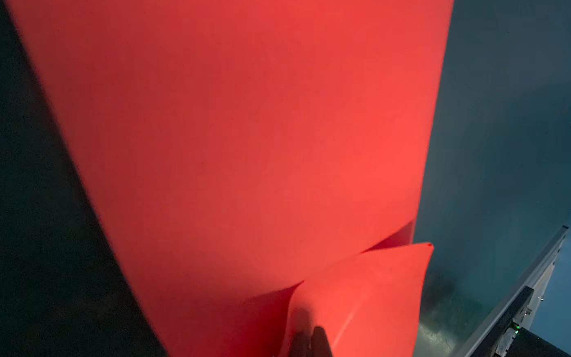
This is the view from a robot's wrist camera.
The estimated depth of point (291, 247) from the camera is 8.1cm.
Point (143, 352) has a depth from the camera of 6.8cm.
distance from point (67, 280) to point (520, 18) is roughly 18.2cm
